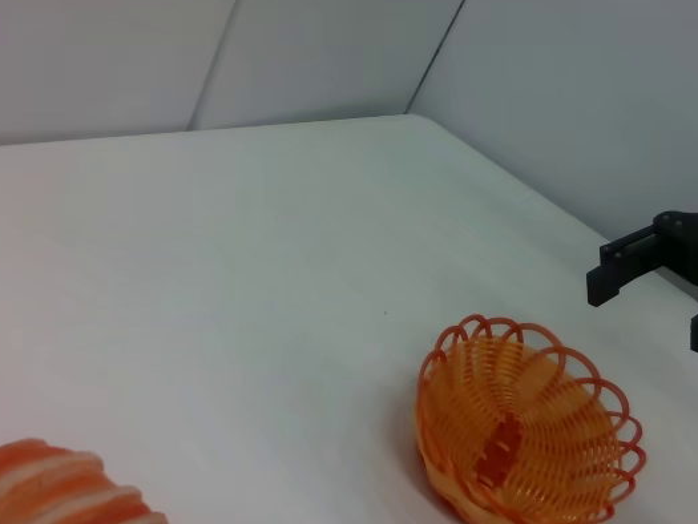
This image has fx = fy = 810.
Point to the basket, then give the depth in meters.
<528, 426>, 0.455 meters
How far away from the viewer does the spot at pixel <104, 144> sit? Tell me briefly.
Roughly 0.549 meters.
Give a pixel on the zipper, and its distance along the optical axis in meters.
I'd need a view that shows the zipper, and this one doesn't.
